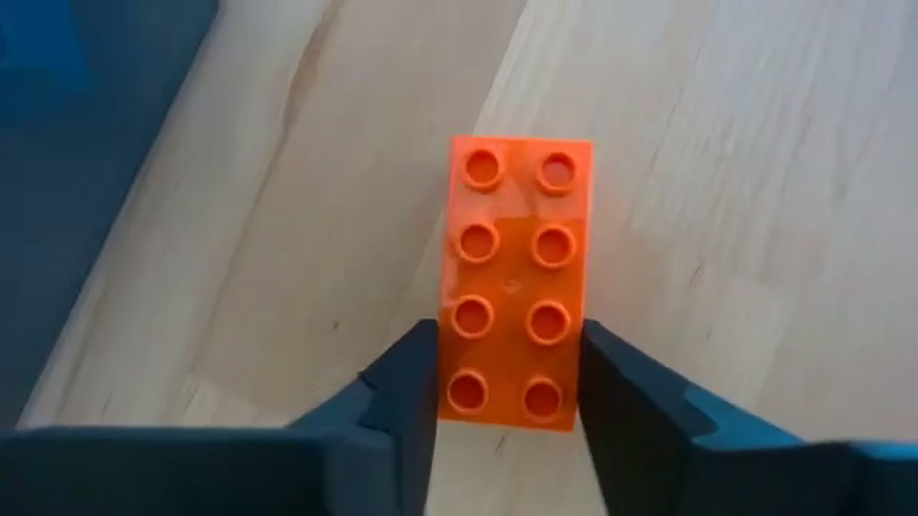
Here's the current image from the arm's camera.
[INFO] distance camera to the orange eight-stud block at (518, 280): 100 millimetres
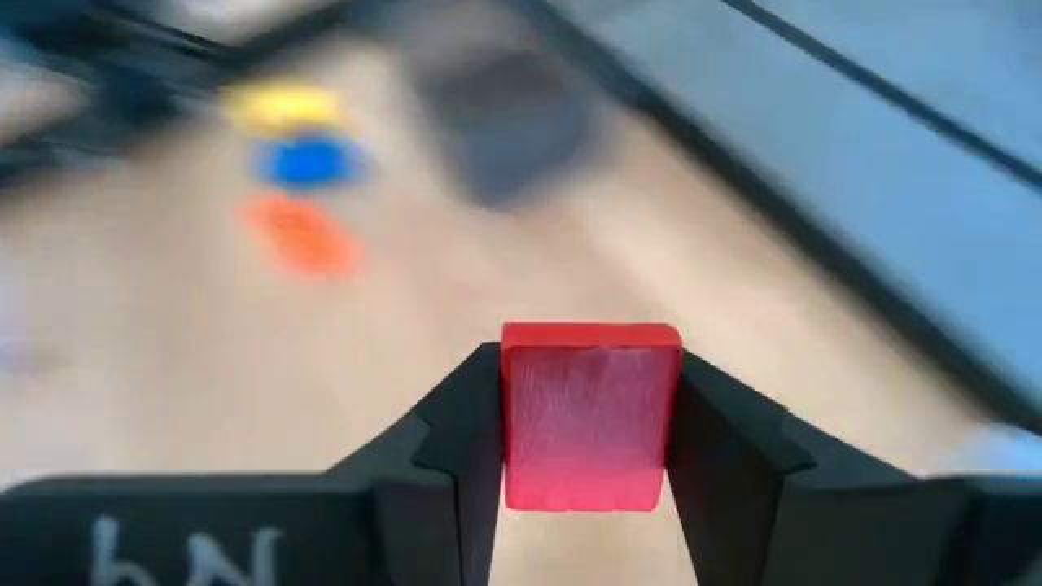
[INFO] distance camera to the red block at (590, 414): 92 millimetres
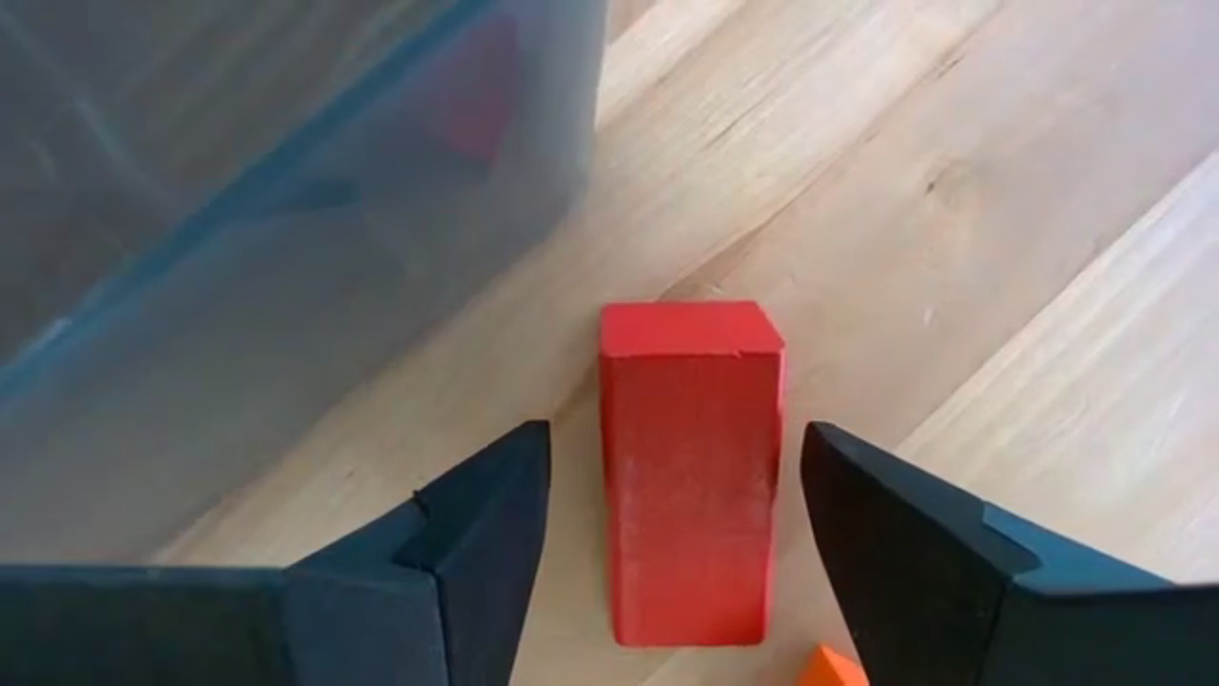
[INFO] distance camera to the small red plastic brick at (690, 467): 105 millimetres
